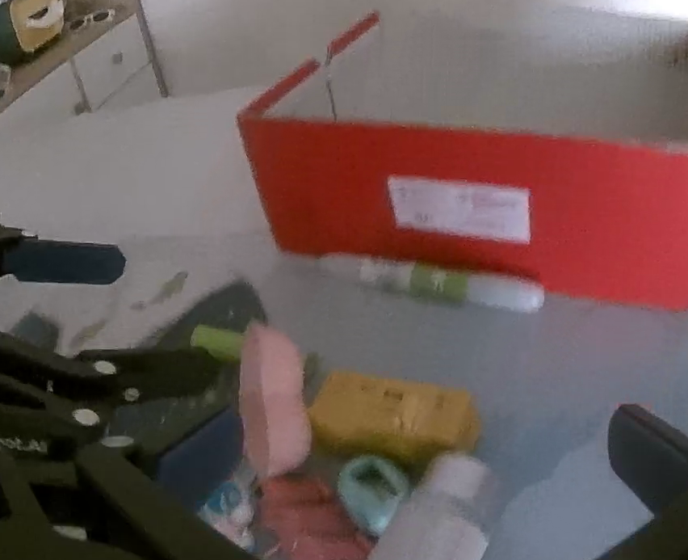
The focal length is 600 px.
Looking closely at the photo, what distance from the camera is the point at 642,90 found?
402 mm

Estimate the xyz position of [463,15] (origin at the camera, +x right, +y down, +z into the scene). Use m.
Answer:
(0.090, -0.208, 0.435)

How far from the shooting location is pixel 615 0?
104.7cm

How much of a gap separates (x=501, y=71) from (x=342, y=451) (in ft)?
1.089

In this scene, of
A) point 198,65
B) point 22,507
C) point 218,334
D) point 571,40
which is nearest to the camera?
point 22,507

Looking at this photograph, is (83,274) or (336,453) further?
(336,453)

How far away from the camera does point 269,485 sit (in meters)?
0.252

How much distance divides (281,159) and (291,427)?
163 mm

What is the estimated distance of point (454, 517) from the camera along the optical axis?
202 mm

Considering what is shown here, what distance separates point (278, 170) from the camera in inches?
13.85

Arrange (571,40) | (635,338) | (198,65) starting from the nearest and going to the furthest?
(635,338) < (571,40) < (198,65)

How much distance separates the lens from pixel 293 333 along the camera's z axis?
0.346 meters

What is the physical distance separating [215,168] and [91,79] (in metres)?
0.743

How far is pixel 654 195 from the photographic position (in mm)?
249

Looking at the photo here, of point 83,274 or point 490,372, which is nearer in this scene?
point 83,274

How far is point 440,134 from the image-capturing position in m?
0.282

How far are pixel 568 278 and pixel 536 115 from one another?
0.667 ft

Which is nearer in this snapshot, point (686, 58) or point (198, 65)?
point (686, 58)

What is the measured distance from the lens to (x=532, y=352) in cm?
29.7

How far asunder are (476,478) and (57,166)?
60.4 centimetres

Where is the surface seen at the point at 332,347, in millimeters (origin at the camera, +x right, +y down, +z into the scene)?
(-7, 37, 331)

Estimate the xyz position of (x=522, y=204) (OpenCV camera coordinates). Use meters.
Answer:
(0.089, -0.038, 0.290)

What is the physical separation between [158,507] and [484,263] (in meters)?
0.276
